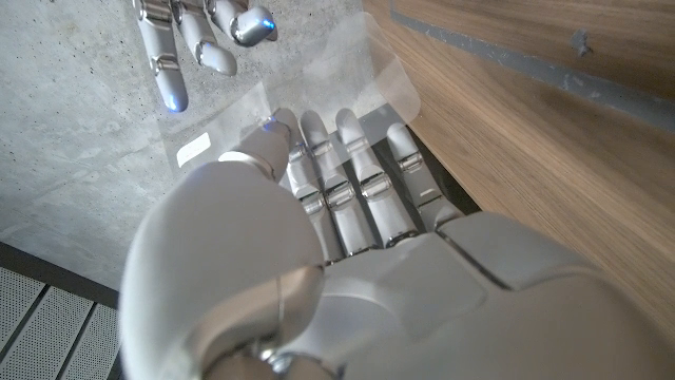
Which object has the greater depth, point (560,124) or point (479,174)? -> Point (479,174).
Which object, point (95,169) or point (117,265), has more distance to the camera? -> Point (117,265).
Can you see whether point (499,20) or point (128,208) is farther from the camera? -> Point (128,208).
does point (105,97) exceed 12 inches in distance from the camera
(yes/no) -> Yes.
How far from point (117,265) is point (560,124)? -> Approximately 61.2 inches.
